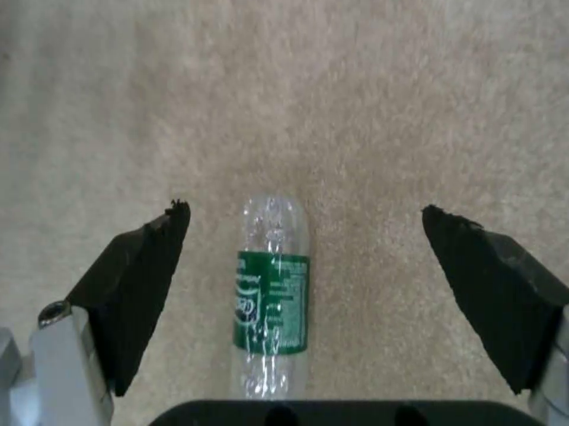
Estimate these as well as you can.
green label position in the image ... (272, 295)
point (248, 182) observed depth ... 0.282m
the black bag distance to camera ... can't see any black bag
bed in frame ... nope
